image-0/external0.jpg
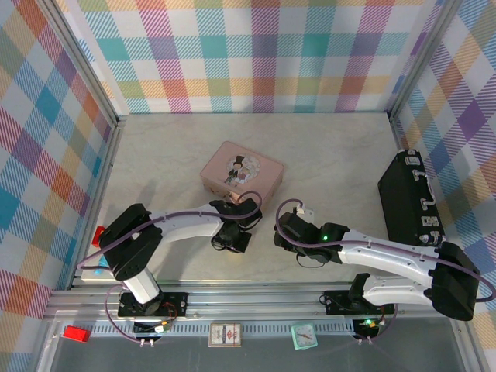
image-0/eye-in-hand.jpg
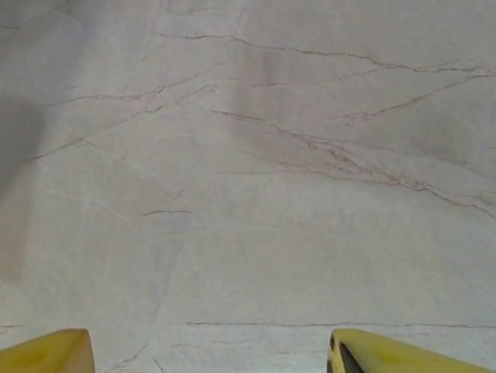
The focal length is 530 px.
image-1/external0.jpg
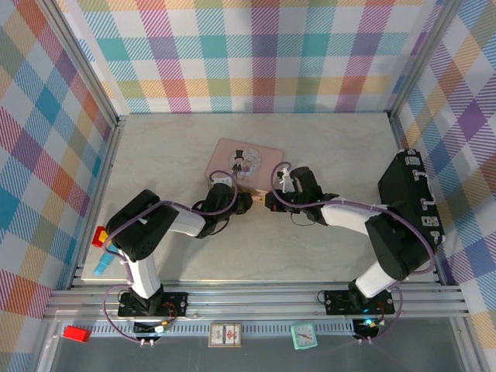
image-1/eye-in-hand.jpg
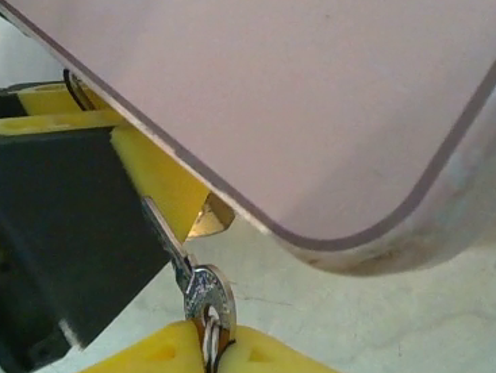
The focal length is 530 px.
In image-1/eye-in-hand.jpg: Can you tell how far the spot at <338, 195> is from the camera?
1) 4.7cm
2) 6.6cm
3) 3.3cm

2

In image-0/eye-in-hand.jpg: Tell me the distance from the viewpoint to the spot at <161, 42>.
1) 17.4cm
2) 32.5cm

1

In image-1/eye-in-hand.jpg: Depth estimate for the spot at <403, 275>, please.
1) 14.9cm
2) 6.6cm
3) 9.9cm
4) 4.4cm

1

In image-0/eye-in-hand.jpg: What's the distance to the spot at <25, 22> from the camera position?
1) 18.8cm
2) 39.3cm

1

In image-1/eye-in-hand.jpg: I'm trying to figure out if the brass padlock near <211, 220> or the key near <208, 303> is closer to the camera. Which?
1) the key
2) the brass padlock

1

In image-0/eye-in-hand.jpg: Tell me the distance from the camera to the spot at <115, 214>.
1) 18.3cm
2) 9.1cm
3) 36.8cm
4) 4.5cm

1

